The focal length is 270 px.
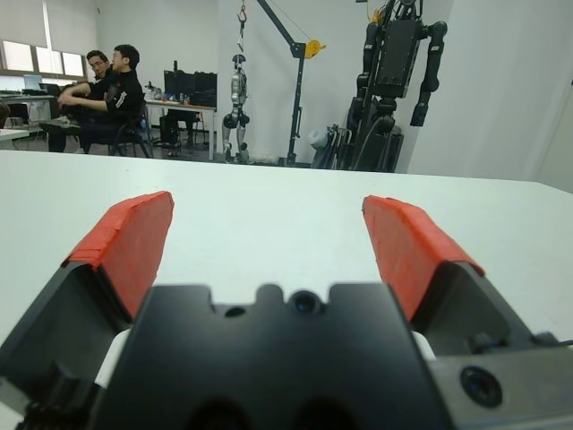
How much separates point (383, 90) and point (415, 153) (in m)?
0.924

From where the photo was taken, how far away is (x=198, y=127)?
3247 mm

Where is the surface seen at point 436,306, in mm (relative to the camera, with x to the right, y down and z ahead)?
(50, 24, 81)

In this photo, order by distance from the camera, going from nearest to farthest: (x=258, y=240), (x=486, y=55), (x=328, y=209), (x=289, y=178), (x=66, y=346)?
(x=66, y=346)
(x=258, y=240)
(x=328, y=209)
(x=289, y=178)
(x=486, y=55)

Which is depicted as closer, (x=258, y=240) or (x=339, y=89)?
(x=258, y=240)

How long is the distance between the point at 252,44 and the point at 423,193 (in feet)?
7.181

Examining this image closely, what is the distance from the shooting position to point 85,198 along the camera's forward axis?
389mm

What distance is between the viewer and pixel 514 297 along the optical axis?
0.853 feet

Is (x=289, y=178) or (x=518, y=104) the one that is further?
(x=518, y=104)

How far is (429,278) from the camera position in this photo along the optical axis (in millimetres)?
80

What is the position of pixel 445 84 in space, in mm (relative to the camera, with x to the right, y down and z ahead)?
(1340, -1072, 2035)

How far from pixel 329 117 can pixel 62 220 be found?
247.1 centimetres

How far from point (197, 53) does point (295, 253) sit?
388.8 centimetres

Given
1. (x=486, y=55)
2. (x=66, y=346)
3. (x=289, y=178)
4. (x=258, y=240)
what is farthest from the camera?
(x=486, y=55)

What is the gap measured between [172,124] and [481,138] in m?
3.094

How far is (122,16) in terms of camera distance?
327.1 cm

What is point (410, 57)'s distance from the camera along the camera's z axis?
1418 millimetres

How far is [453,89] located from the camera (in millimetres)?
2043

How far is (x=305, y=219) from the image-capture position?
39.5 cm

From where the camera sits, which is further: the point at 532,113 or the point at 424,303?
the point at 532,113

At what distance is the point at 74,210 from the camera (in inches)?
13.54

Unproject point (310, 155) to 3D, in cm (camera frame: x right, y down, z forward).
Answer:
(39.0, -66.9, 257.1)

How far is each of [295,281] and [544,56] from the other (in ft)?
9.725
